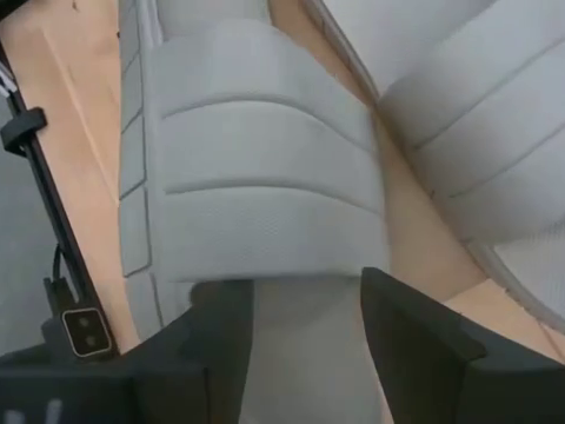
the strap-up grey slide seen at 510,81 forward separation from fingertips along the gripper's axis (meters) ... 0.034
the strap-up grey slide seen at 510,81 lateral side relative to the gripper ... right
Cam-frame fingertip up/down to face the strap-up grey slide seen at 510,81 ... up
